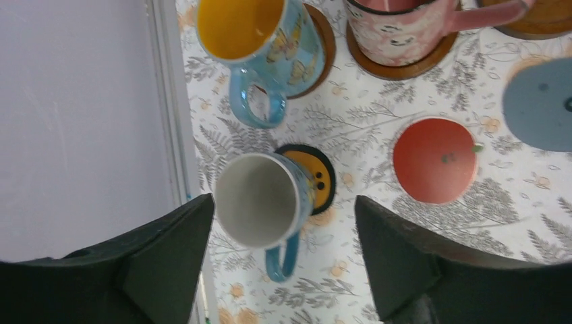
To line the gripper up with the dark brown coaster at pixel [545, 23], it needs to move 22.6 cm to the right.
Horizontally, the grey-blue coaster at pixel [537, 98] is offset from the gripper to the right.
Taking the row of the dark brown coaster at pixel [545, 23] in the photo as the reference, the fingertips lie below it.
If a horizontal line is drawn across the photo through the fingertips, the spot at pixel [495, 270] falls below it.
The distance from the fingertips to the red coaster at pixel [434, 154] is 20.6 cm.
